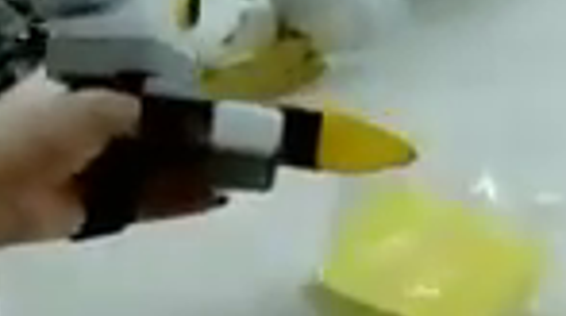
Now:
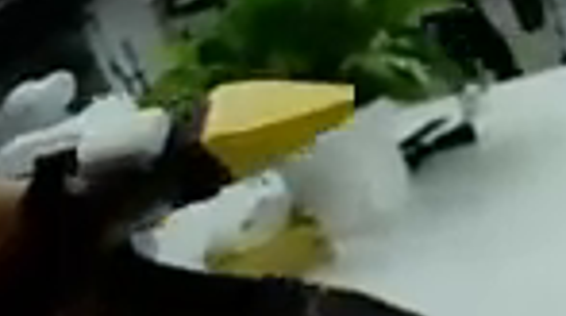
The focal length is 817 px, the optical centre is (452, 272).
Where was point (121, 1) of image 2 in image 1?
out of view
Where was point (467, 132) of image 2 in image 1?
out of view
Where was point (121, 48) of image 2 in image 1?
out of view
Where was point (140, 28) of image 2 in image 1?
out of view
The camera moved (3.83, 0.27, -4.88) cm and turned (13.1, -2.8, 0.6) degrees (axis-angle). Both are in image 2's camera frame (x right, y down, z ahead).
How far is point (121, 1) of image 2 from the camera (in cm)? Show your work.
Match in image 1: out of view, so can't triangulate
Depth ≈ 522.4 cm
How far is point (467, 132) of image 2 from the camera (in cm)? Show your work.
Match in image 1: out of view, so can't triangulate
Depth ≈ 108.7 cm
